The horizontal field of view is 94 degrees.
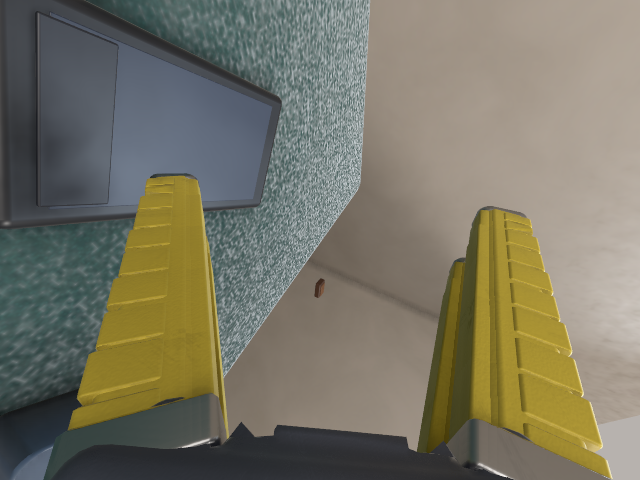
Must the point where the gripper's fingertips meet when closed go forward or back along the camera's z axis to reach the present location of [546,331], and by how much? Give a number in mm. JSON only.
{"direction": "back", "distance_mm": 69}

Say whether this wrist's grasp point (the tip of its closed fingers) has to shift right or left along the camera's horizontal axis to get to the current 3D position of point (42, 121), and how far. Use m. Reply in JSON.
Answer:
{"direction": "left", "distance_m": 0.114}

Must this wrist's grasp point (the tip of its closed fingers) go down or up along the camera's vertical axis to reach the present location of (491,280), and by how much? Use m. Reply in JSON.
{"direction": "down", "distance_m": 0.018}

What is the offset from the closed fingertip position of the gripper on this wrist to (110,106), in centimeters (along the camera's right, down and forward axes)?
(-10.1, -5.4, -1.2)

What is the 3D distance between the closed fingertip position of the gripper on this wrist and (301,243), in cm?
26.2

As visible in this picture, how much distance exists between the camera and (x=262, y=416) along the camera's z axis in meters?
1.35

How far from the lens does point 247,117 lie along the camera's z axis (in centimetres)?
21.3

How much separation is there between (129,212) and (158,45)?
0.09 m

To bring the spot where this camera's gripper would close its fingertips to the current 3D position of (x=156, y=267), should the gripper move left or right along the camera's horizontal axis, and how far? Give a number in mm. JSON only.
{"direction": "left", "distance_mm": 52}

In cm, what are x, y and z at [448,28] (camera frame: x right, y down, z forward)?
(29.8, -49.1, 69.8)

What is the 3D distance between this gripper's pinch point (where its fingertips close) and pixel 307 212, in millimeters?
244

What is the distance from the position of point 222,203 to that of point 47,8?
13.1 cm

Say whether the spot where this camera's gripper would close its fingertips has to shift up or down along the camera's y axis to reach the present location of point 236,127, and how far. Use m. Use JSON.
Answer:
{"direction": "up", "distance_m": 0.072}

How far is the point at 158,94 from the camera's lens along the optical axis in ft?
0.50

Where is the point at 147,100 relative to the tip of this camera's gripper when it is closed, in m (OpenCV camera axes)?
(-0.092, -0.063, 0.002)

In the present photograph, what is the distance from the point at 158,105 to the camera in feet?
0.51

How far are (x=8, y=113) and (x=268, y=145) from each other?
0.16m

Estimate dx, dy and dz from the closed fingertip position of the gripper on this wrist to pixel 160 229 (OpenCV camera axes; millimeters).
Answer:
(-58, 2, -51)

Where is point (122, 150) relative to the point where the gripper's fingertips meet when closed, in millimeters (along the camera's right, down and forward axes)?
(-103, -38, 0)

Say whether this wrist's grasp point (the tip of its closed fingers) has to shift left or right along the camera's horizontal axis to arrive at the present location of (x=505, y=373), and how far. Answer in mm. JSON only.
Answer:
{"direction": "right", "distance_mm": 34}
